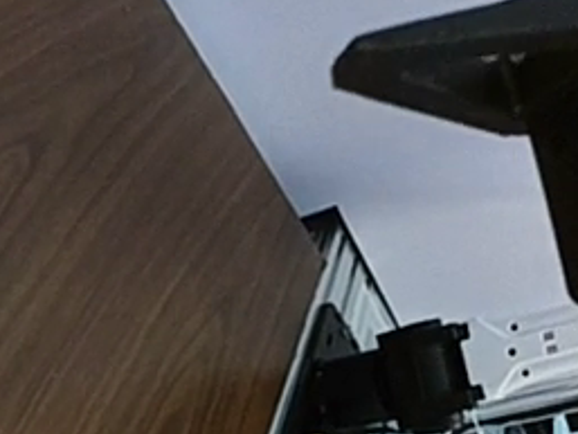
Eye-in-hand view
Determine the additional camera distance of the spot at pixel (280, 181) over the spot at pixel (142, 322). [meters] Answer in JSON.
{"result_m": 0.301}
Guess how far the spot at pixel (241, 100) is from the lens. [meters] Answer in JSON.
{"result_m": 0.734}
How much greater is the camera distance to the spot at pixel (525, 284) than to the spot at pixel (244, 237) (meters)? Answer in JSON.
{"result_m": 0.149}
